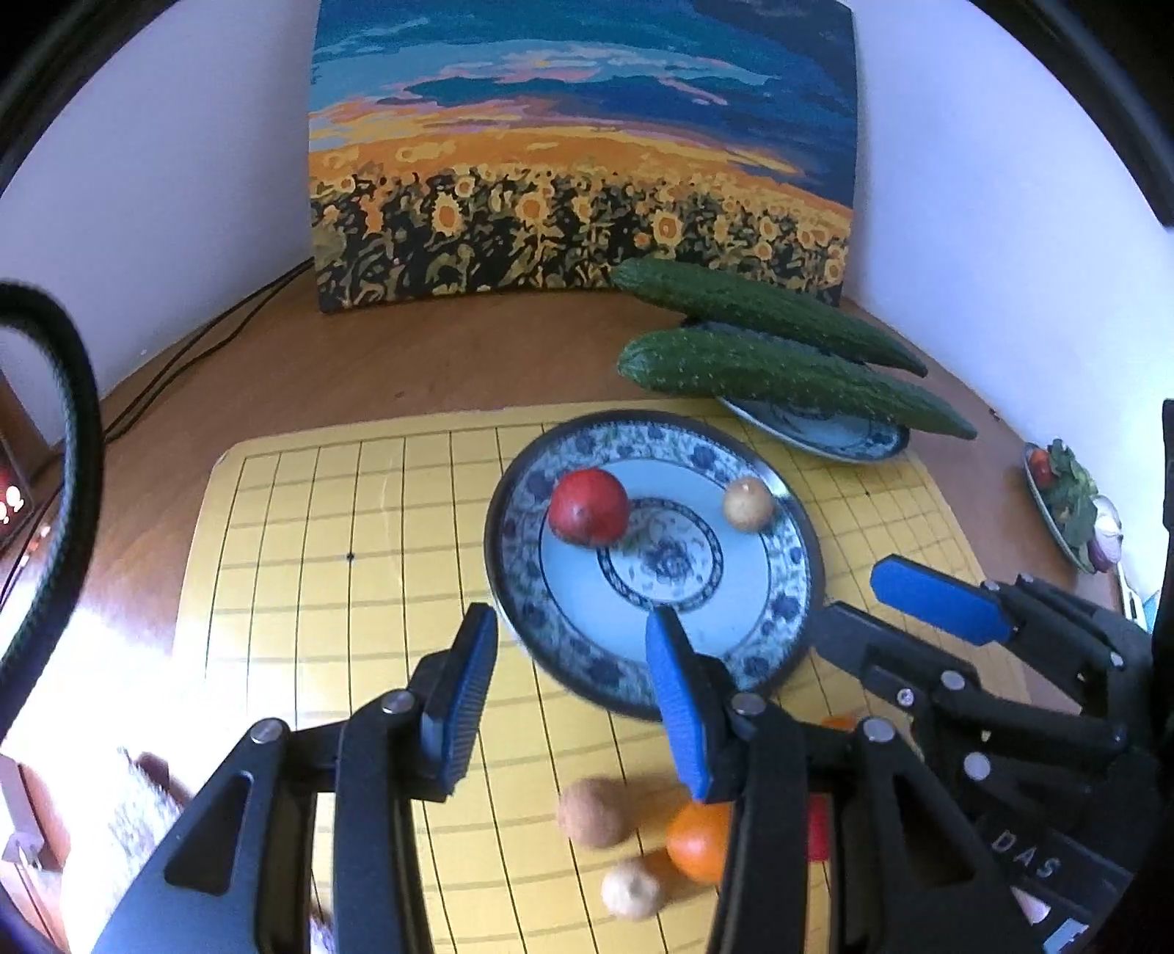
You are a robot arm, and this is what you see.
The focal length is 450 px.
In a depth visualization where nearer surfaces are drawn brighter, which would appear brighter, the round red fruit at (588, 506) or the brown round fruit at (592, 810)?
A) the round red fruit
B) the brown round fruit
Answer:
B
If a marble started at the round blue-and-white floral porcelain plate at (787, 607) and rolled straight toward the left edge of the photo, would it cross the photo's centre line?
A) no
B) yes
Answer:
B
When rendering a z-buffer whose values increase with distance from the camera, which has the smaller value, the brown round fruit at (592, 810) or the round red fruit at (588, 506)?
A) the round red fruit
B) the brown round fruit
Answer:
B
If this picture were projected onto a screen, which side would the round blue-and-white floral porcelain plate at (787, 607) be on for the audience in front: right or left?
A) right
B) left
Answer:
A
